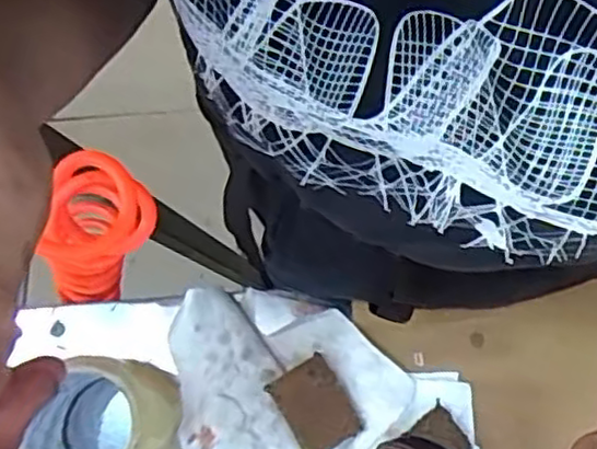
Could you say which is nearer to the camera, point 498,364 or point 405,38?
point 405,38

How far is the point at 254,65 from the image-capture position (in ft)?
0.905

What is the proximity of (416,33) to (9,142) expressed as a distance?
131 millimetres

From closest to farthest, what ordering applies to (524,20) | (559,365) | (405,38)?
1. (524,20)
2. (405,38)
3. (559,365)

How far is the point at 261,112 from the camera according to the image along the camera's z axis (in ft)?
0.955

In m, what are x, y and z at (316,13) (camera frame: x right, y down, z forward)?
(0.007, -0.073, 0.252)

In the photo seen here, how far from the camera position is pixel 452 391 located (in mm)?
568

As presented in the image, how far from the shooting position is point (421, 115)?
271mm

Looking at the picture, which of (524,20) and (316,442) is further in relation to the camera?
(316,442)

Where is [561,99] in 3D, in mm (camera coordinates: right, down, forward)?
(90, -43, 239)

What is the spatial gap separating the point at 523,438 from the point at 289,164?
0.340 m

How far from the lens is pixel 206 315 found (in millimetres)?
599

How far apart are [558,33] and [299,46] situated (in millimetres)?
92

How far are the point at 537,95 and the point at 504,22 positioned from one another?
0.030 metres

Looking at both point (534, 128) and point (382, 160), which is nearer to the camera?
point (534, 128)

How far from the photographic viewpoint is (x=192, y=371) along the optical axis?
59.6cm

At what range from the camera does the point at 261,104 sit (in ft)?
0.946

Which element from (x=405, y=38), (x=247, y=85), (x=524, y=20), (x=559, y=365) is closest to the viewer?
(x=524, y=20)

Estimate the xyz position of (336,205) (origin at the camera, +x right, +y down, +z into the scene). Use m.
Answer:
(0.020, -0.010, 0.380)

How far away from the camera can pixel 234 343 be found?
1.959ft

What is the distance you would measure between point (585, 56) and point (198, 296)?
0.424m

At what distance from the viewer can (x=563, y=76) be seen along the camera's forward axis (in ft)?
0.772

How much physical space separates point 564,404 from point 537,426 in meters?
0.027
